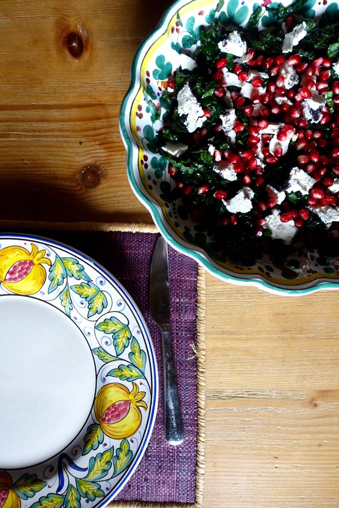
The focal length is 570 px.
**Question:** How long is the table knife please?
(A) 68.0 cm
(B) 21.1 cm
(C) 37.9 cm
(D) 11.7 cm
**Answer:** B

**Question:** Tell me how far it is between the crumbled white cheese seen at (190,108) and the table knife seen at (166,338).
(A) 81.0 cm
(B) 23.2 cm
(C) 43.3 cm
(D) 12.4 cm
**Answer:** B

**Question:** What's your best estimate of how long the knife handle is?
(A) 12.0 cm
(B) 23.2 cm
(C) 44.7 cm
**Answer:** A

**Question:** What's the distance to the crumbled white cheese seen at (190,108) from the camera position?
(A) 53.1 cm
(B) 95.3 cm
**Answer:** A

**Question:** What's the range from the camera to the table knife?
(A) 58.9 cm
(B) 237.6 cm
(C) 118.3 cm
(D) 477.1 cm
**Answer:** A

